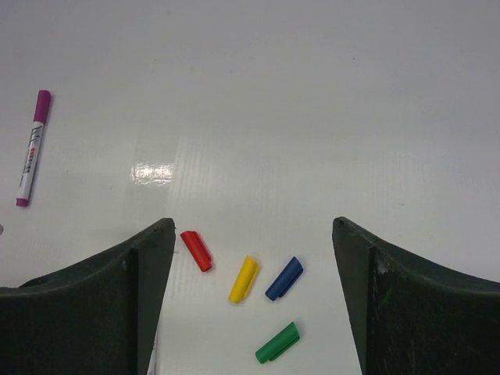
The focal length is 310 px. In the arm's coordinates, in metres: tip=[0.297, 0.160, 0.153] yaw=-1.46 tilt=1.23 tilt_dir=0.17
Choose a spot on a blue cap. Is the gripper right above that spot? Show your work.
Blue cap: at (294, 269)
Spot straight below the gripper: (279, 257)
Gap right in the image: about 0.013 m
Gap up in the image: about -0.010 m
Image right, in the arm's axes = (cos(yaw), sin(yaw)) = (cos(-1.46), sin(-1.46)) = (0.111, -0.994)
Image up, in the arm's axes = (-sin(yaw), cos(yaw)) = (0.994, 0.111)
Move = gap right * image right + gap up * image up = 0.013 * (0.111, -0.994) + (-0.010) * (0.994, 0.111) = (-0.008, -0.014) m
Goal = tip + move = (0.297, 0.160) + (-0.008, -0.014) = (0.289, 0.146) m
Distance to move = sqrt((-0.008)^2 + (-0.014)^2) = 0.016 m
Lined up (within 0.02 m)? 0.016 < 0.02, so yes
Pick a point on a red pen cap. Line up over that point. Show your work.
Red pen cap: at (191, 238)
Spot straight below the gripper: (279, 257)
Gap right in the image: about -0.080 m
Gap up in the image: about 0.019 m
Image right, in the arm's axes = (cos(yaw), sin(yaw)) = (cos(-1.46), sin(-1.46)) = (0.111, -0.994)
Image up, in the arm's axes = (-sin(yaw), cos(yaw)) = (0.994, 0.111)
Move = gap right * image right + gap up * image up = -0.080 * (0.111, -0.994) + 0.019 * (0.994, 0.111) = (0.010, 0.082) m
Goal = tip + move = (0.297, 0.160) + (0.010, 0.082) = (0.307, 0.242) m
Distance to move = sqrt(0.010^2 + 0.082^2) = 0.083 m
Lined up already (within 0.02 m)? 0.083 >= 0.02, so no
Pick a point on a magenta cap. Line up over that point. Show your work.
Magenta cap: at (44, 95)
Spot straight below the gripper: (279, 257)
Gap right in the image: about -0.271 m
Gap up in the image: about 0.193 m
Image right, in the arm's axes = (cos(yaw), sin(yaw)) = (cos(-1.46), sin(-1.46)) = (0.111, -0.994)
Image up, in the arm's axes = (-sin(yaw), cos(yaw)) = (0.994, 0.111)
Move = gap right * image right + gap up * image up = -0.271 * (0.111, -0.994) + 0.193 * (0.994, 0.111) = (0.162, 0.291) m
Goal = tip + move = (0.297, 0.160) + (0.162, 0.291) = (0.459, 0.451) m
Distance to move = sqrt(0.162^2 + 0.291^2) = 0.333 m
Lined up already (within 0.02 m)? 0.333 >= 0.02, so no
